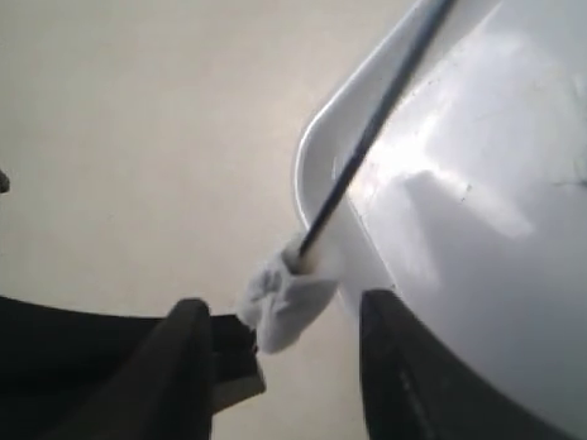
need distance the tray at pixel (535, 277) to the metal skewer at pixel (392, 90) Straight line: 7.9 centimetres.
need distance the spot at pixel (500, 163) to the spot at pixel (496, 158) Straight line: 0.2 centimetres.
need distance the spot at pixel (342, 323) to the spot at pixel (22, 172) Straight line: 37.7 centimetres.
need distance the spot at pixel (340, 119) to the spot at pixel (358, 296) Straight line: 6.6 centimetres.
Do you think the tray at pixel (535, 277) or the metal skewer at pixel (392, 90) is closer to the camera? The tray is the nearer one.
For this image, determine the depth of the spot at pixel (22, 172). 51.7 centimetres, roughly.
